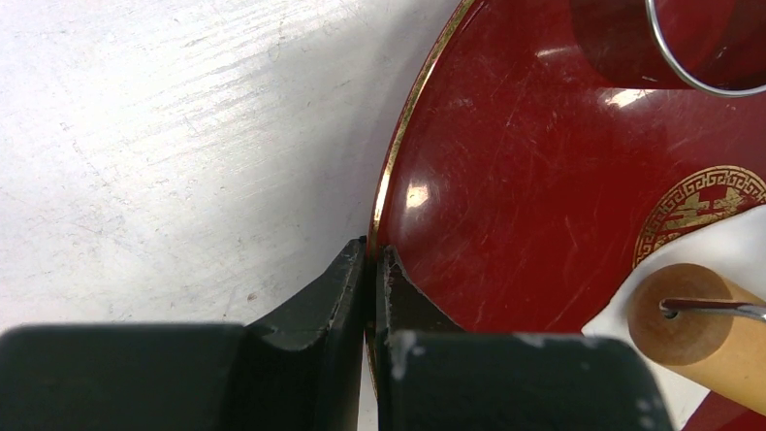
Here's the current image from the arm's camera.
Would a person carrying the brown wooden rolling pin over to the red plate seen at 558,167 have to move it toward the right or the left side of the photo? left
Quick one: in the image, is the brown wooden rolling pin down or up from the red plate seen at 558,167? down
